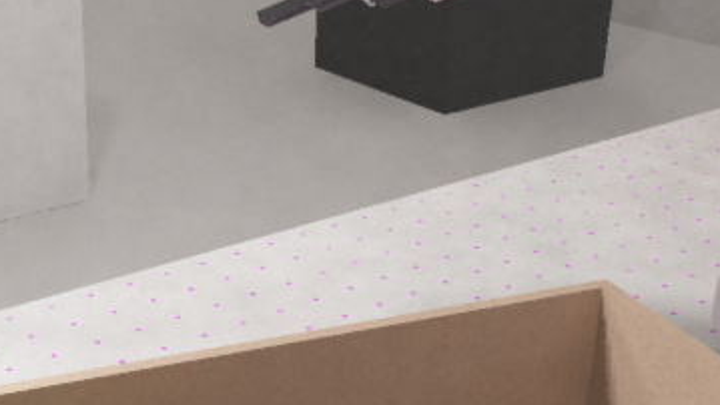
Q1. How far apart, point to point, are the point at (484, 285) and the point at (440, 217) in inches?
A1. approximately 6 inches

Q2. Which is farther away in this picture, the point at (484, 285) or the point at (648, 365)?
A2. the point at (484, 285)

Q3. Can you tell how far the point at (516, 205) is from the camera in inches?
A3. approximately 47 inches

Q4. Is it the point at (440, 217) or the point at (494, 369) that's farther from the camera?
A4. the point at (440, 217)

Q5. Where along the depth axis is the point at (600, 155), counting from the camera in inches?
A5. approximately 53 inches

